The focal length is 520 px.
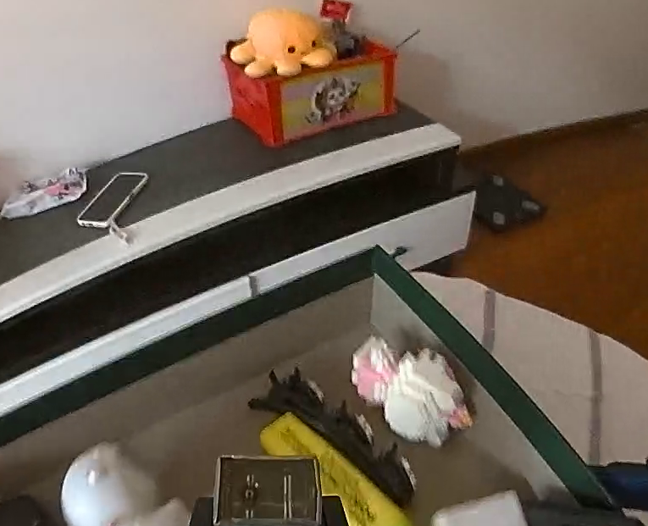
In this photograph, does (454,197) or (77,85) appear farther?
(454,197)

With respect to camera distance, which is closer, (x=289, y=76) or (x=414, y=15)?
(x=289, y=76)

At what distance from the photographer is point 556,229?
59.71 inches

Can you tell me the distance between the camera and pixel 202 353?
0.753 feet

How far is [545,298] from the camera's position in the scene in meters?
1.294

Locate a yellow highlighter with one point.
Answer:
(359, 513)

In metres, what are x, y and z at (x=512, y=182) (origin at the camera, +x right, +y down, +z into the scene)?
(0.631, -0.291, 1.669)

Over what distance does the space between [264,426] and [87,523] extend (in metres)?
0.100

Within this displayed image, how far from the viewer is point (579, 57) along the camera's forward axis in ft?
5.738

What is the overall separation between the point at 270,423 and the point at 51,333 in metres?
0.762

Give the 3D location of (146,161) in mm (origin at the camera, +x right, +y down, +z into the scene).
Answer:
(-369, -229, 1062)

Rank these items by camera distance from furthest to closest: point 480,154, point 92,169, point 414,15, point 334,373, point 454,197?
point 480,154 > point 414,15 > point 454,197 > point 92,169 > point 334,373

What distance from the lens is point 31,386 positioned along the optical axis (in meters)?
0.826

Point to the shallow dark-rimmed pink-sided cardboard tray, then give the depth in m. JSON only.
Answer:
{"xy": [486, 365], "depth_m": 0.207}

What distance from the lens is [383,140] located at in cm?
108.5

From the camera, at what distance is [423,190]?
1.157 meters

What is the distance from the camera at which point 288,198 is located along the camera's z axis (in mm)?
942

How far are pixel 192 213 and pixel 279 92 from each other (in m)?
0.304

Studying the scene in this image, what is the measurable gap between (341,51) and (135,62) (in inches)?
17.27
